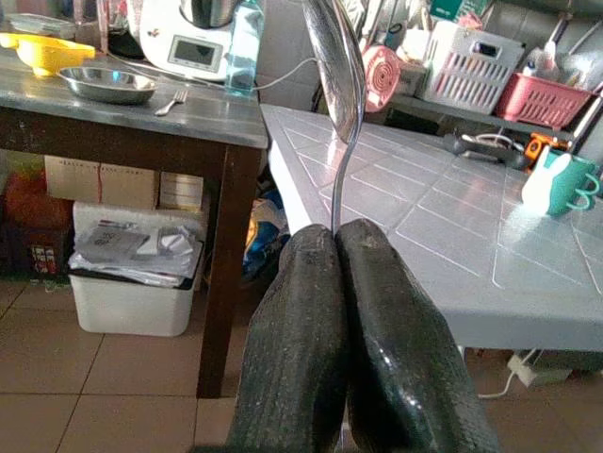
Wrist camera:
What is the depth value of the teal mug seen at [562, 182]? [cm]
58.7 cm.
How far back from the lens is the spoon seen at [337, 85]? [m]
0.107 m.
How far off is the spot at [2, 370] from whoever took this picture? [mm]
936 mm.
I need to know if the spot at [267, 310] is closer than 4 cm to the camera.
Nope.
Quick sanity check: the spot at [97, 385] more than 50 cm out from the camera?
Yep.
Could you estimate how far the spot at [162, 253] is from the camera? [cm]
104.8 cm.
